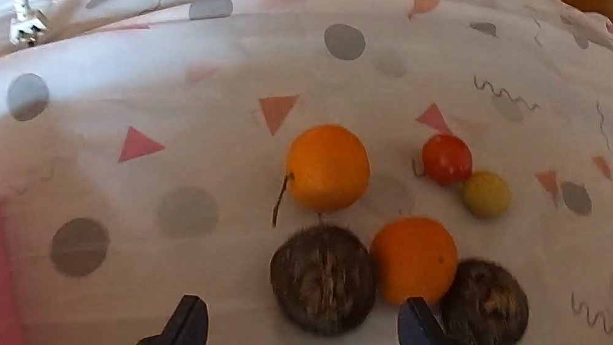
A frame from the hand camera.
Q1. If the items were listed from top to bottom as they appear in the image, would the red fruit located at (446, 158) come after the dark brown wrinkled fruit located at (323, 278)?
A1. no

Q2. Should a gripper that must stay clear of the red fruit located at (446, 158) avoid moving left from the dark brown wrinkled fruit located at (323, 278), as seen by the camera?
A2. no

Q3. Which side of the red fruit located at (446, 158) needs a block so the dark brown wrinkled fruit located at (323, 278) can't slide sideways into it, left or right, from the camera's view?
A3. left

